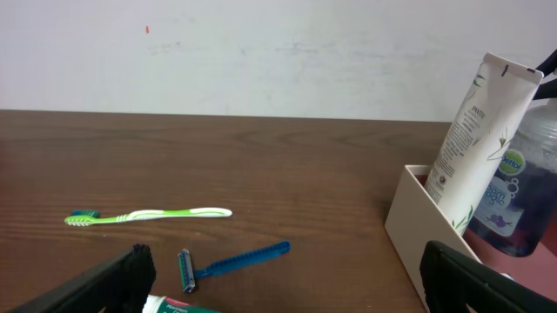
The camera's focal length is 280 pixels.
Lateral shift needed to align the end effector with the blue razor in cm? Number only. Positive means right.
-5.2
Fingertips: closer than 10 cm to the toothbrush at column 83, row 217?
no
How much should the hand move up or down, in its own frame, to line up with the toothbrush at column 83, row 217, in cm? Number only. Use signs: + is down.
13.7
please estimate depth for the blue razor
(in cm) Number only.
28.9
